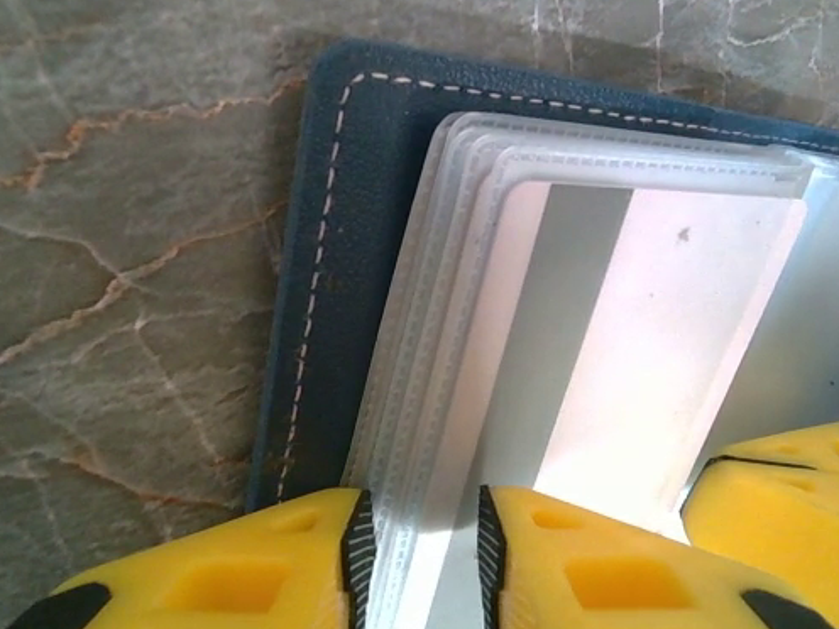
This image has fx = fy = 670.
Determine the axial distance between the fingertips and the pale rectangular card at pixel <677, 303>. I need it in cm. Return JSON.
=> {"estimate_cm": 1.6}
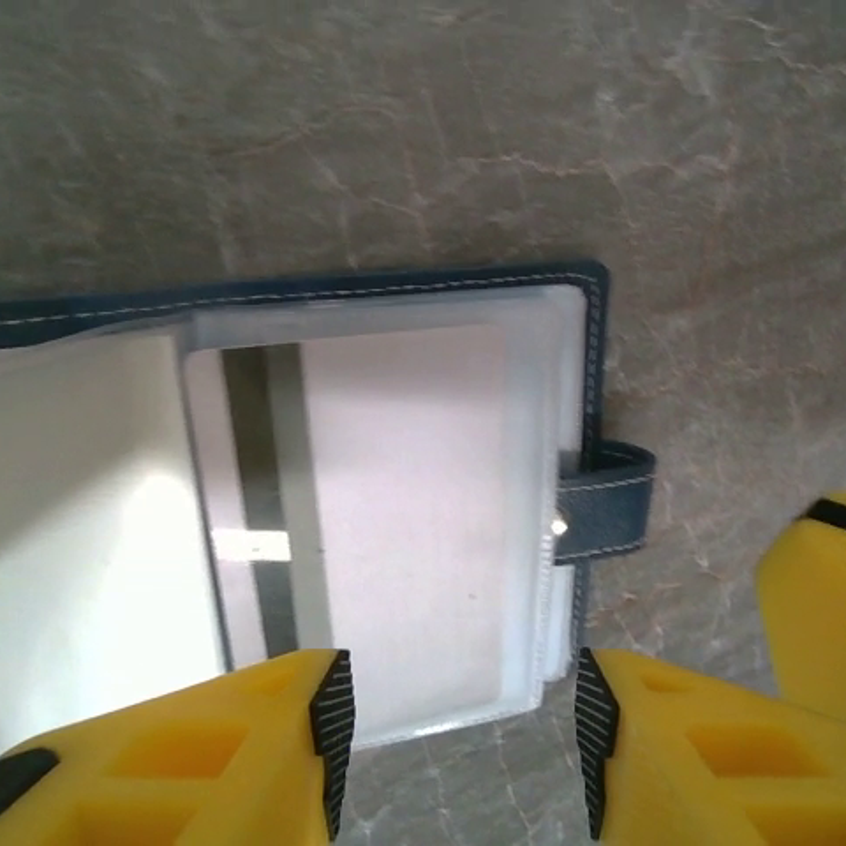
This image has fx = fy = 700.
Determine the axial distance between the fingertips and the white credit card at pixel <402, 512>. I need it in cm. Return JSON.
=> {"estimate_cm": 4.4}
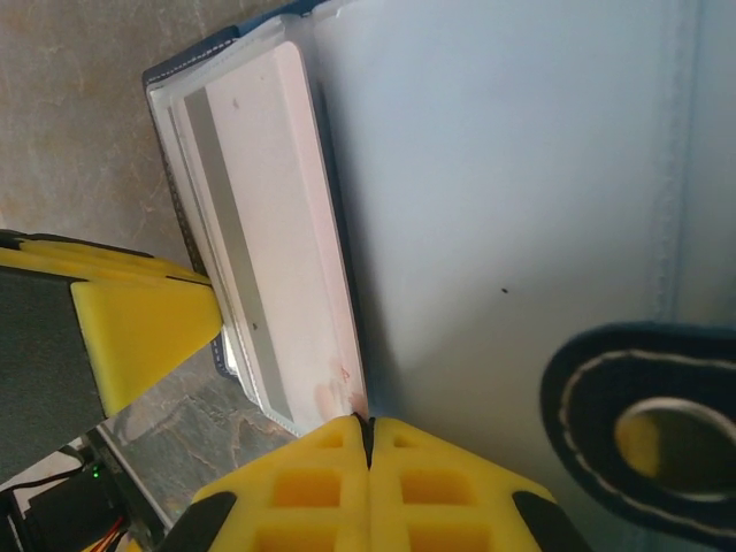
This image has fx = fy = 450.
Determine the axial distance between the fingertips and the top white card at pixel <277, 230>. I need it in cm. Return JSON.
=> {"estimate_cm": 2.4}
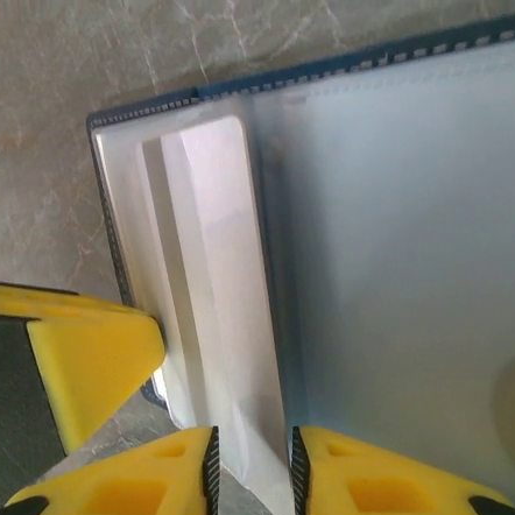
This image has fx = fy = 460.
Determine the axial distance between the fingertips and the white card at pixel <217, 268>. I need it in cm. Return JSON.
=> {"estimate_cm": 3.3}
